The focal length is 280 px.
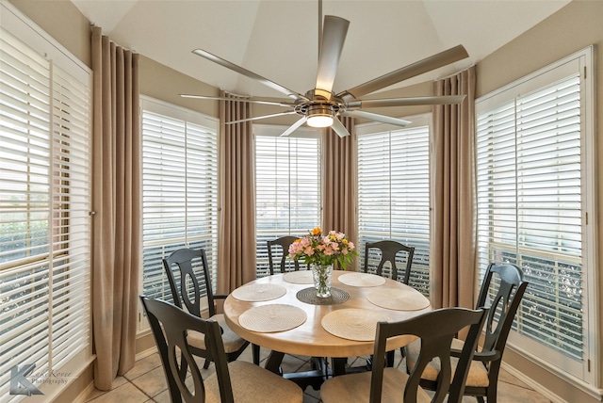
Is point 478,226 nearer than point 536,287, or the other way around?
point 536,287

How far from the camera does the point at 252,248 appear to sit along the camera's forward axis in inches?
135

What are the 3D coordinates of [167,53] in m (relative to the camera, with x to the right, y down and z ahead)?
(-1.28, -1.41, 2.67)

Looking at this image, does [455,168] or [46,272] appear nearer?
[46,272]

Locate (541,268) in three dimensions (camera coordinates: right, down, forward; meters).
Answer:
(1.84, 0.52, 2.15)

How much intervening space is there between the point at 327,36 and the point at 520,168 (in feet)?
6.60

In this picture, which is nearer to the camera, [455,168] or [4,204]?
[4,204]

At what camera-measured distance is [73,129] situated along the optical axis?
1.94m

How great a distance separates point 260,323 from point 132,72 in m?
2.36

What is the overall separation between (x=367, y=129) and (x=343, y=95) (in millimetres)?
1847

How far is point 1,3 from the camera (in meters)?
1.37

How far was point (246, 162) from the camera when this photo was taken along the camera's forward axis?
338 centimetres

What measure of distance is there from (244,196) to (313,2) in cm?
212

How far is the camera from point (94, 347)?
7.13 ft

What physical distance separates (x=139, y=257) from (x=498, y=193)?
10.9ft

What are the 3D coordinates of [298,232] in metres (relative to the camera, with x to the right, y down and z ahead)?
(-0.04, 0.40, 3.66)

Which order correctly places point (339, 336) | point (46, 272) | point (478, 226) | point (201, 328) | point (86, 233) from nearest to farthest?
1. point (201, 328)
2. point (339, 336)
3. point (46, 272)
4. point (86, 233)
5. point (478, 226)

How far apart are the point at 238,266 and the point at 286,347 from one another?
2.08m

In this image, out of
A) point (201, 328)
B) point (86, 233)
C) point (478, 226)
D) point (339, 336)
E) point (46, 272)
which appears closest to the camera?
point (201, 328)

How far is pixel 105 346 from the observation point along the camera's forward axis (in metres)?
2.13

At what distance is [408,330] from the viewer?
106cm

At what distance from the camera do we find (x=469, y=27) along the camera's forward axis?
2.51 metres

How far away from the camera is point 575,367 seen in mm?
1908
